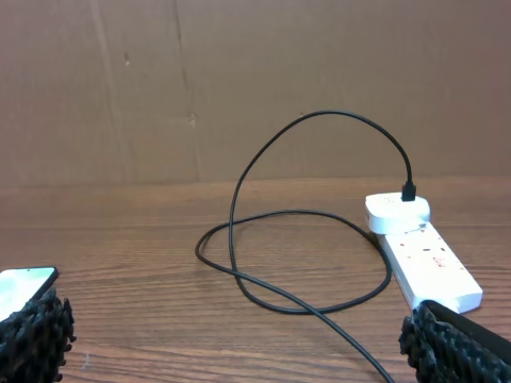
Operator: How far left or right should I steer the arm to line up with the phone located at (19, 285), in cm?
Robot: 26.6 cm left
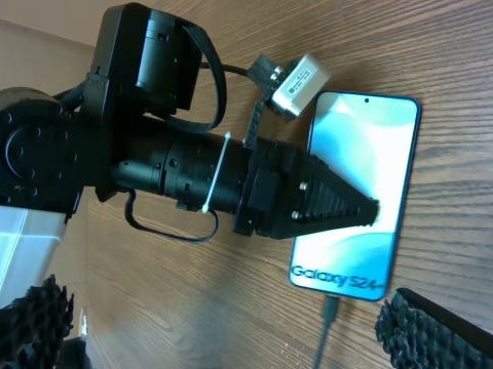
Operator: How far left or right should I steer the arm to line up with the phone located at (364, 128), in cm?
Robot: 10.4 cm right
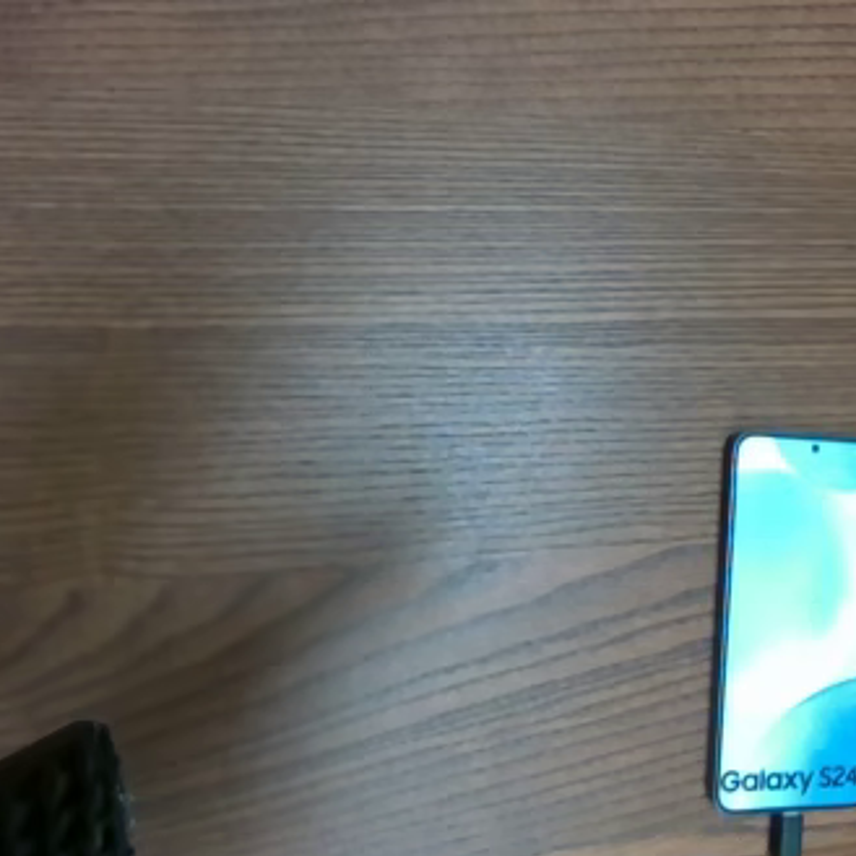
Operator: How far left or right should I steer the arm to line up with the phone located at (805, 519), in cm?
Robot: 11.4 cm right
